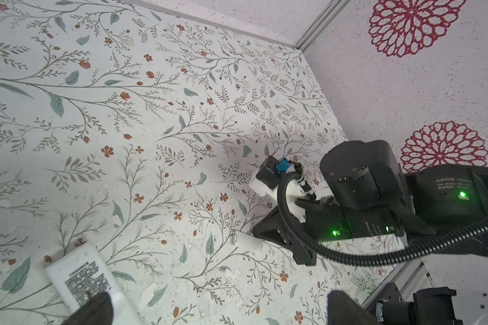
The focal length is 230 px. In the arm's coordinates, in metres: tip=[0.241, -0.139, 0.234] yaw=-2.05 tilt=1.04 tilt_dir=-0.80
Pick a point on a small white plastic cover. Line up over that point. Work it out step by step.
Small white plastic cover: at (248, 244)
Spot straight below the gripper: (128, 305)
Gap right in the picture ≈ 0.180 m
Gap up in the picture ≈ 0.083 m
Picture right, in the arm's axes = (cos(yaw), sin(yaw)) = (cos(-2.05), sin(-2.05)) = (-0.461, -0.887)
Picture up, in the arm's axes = (-sin(yaw), cos(yaw)) = (0.887, -0.461)
Move = gap right × picture right + gap up × picture up = 0.180 × (-0.461, -0.887) + 0.083 × (0.887, -0.461) = (-0.009, -0.198) m
Target = tip + move = (0.241, -0.139) + (-0.009, -0.198) = (0.232, -0.337) m
Length of the move = √((-0.009)² + (-0.198)²) = 0.198 m
Lined up already (within 0.02 m)? 0.198 ≥ 0.02, so no
